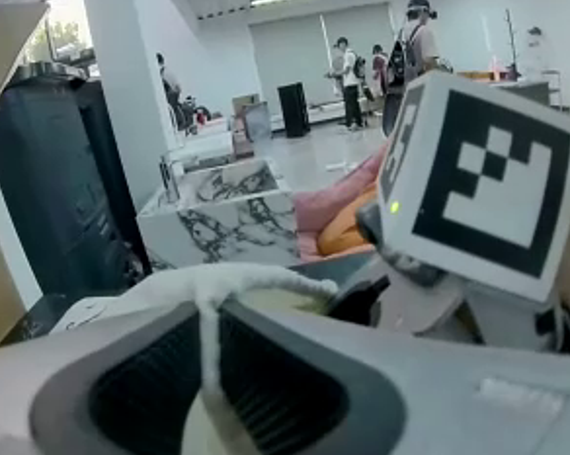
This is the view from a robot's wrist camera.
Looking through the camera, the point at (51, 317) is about 31.9 cm away.
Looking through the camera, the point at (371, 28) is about 449.2 cm away.
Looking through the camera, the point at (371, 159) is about 132.4 cm away.
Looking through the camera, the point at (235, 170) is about 116.7 cm away.
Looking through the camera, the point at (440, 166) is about 9.7 cm away.
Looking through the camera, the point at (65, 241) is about 73.6 cm away.
